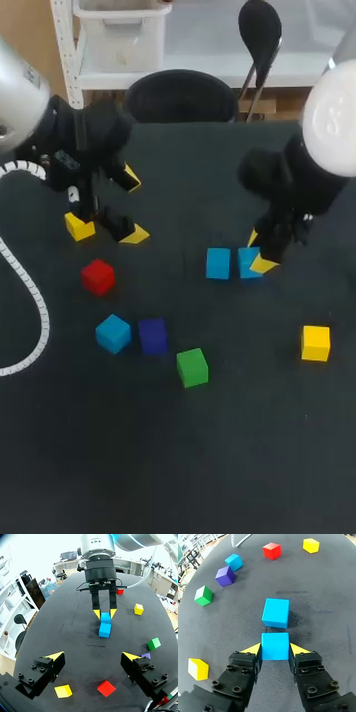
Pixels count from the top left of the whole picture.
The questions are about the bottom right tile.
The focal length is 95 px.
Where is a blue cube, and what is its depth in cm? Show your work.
Pixel: (275, 644)
Edge pixels: (261, 646), (289, 646)
Size in pixels = 289 - 261 = 28 px
True size: about 2.8 cm
Distance = focal length * true size / size in pixels = 95 * 2.8 / 28 = 9.5 cm
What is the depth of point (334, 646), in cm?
11.2
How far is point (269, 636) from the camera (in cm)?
9.7
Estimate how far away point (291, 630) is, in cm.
13.0
